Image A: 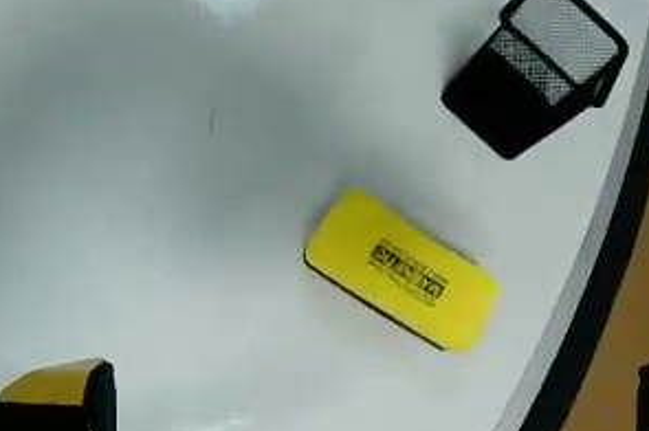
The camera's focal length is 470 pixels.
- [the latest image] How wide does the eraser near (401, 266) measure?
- 5.1cm.
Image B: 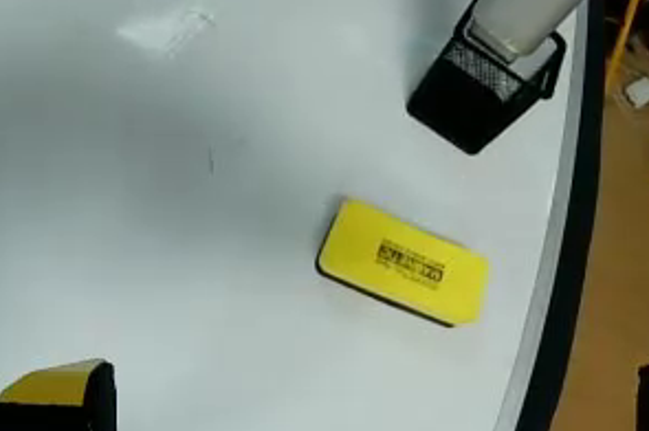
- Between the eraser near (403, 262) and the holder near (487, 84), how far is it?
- 13.9cm.
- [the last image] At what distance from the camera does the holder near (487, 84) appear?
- 32.3cm.
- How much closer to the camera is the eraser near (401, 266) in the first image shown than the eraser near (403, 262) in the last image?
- 3.8cm.
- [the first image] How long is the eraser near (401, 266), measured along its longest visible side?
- 11.1cm.
